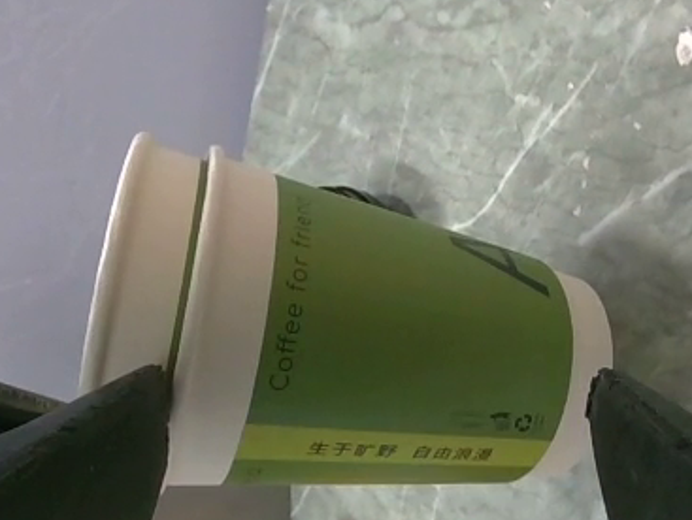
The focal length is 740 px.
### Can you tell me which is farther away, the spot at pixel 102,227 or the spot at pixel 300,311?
spot at pixel 102,227

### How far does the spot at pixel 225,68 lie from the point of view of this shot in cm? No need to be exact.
51

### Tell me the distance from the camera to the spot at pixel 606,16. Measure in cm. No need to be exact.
23

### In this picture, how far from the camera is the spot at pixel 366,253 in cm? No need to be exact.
17

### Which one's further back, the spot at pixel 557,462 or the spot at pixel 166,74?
spot at pixel 166,74

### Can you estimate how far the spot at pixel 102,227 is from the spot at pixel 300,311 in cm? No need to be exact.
41

